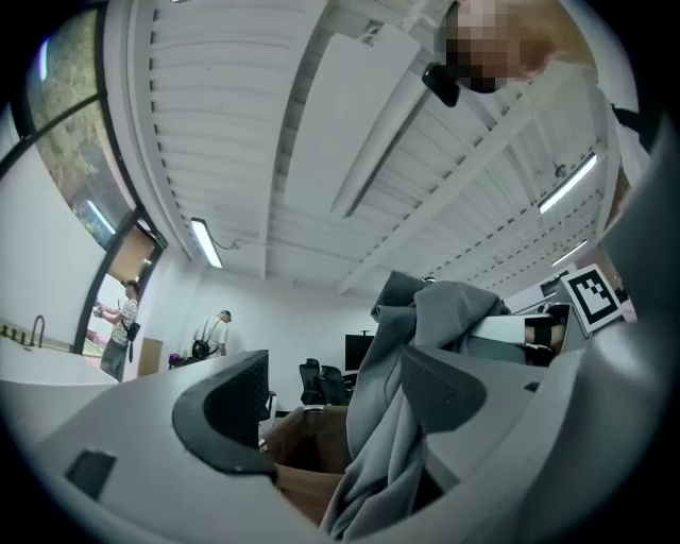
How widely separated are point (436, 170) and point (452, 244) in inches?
64.58

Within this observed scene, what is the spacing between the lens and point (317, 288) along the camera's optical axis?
4.011 m

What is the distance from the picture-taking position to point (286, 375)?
2.809 m

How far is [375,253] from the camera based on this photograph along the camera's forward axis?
2740 mm

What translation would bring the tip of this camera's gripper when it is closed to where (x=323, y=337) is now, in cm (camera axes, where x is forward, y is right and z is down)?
(338.7, -30.5, 151.8)

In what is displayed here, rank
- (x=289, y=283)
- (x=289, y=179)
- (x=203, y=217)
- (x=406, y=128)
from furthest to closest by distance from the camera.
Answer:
(x=289, y=283) > (x=203, y=217) > (x=289, y=179) > (x=406, y=128)

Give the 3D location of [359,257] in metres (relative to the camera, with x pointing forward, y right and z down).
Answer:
(2.996, 0.437, -0.215)

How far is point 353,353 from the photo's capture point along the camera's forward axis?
9.942ft

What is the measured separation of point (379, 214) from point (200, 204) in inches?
101.14

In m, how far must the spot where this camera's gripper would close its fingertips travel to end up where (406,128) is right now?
1.491

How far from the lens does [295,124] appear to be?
3.687 ft

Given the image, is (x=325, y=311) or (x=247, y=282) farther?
(x=325, y=311)

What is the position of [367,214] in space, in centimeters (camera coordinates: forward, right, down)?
(207.0, 41.1, -74.0)

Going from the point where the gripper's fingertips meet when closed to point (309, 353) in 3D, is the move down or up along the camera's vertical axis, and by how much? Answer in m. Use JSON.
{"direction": "down", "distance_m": 1.775}

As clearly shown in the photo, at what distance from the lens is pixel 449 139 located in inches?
44.27

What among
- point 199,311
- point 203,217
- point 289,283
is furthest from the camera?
point 289,283

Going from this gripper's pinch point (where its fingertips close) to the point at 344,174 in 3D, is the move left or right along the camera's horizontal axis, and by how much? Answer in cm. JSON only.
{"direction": "right", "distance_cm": 6.5}

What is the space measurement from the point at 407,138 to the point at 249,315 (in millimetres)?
3802

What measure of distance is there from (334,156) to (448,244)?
2550 mm

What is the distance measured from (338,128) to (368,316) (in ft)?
13.510

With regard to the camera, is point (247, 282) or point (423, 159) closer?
point (423, 159)

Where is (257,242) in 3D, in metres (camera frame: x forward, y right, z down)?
(2.366, -1.245, -0.415)

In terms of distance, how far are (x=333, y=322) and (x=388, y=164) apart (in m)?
3.373

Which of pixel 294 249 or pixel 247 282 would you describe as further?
pixel 247 282

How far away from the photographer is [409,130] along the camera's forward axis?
1.123 meters

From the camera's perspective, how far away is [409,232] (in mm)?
2076

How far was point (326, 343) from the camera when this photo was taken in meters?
3.452
